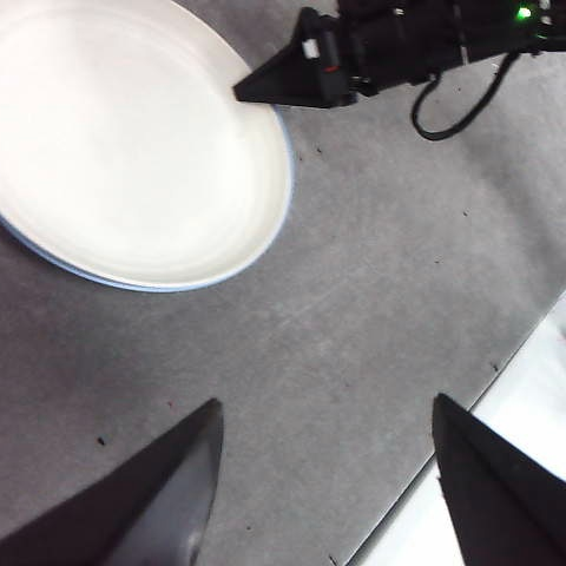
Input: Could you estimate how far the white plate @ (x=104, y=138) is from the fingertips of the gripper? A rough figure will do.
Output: 30 centimetres
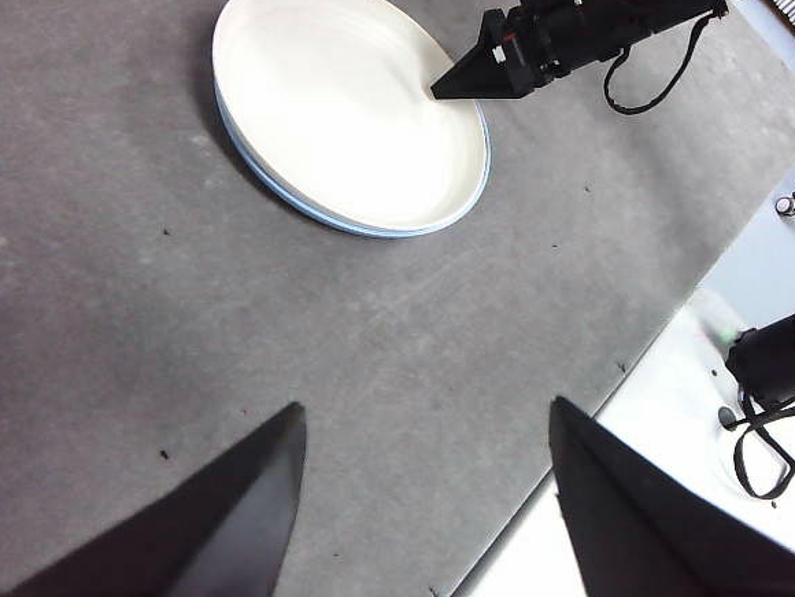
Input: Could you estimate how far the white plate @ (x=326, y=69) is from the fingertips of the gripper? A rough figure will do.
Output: 39 centimetres
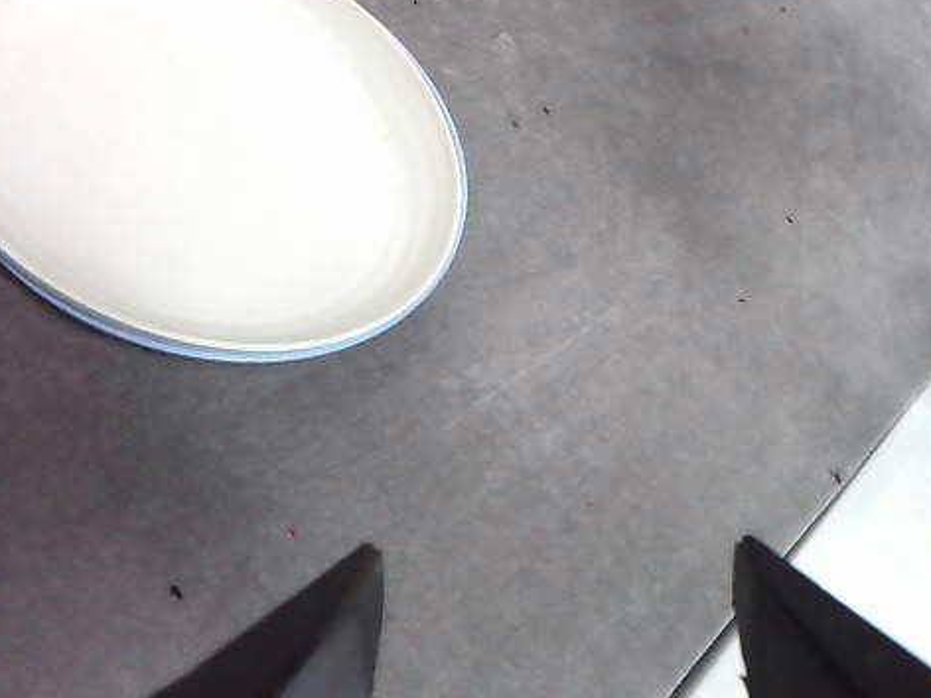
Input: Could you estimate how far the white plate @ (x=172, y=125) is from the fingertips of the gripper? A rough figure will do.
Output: 32 centimetres
